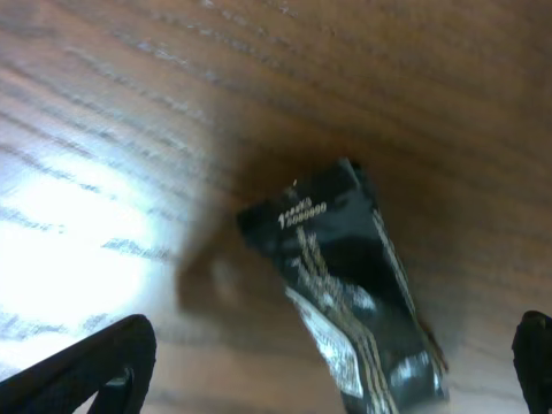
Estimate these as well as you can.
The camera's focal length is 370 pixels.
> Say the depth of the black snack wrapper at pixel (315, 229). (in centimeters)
Estimated at 8.8 centimetres.
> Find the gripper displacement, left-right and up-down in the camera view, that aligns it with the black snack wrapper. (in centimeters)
0.3 centimetres left and 2.9 centimetres up.
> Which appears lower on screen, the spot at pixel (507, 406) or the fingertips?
In the image, the spot at pixel (507, 406) appears lower than the fingertips.
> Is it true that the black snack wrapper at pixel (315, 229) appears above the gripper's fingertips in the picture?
Yes.
